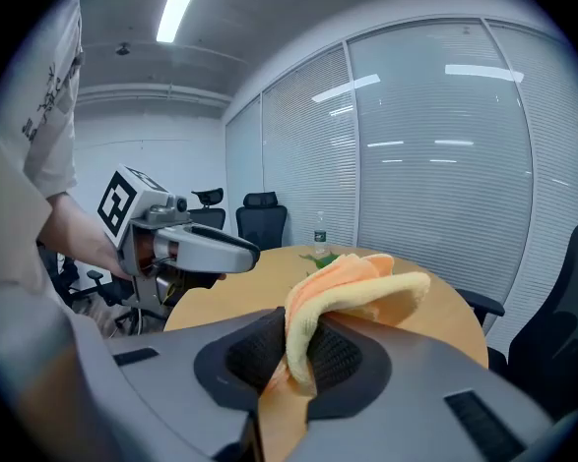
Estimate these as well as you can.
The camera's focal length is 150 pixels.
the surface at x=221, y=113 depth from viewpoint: 2.21 m.
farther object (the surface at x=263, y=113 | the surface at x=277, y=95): The surface at x=263, y=113.
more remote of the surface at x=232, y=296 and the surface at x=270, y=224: The surface at x=270, y=224.
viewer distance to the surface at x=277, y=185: 1.50 m.
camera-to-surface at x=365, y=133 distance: 0.81 m.
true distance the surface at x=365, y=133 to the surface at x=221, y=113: 2.72 m.
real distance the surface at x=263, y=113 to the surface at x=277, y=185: 0.92 m.
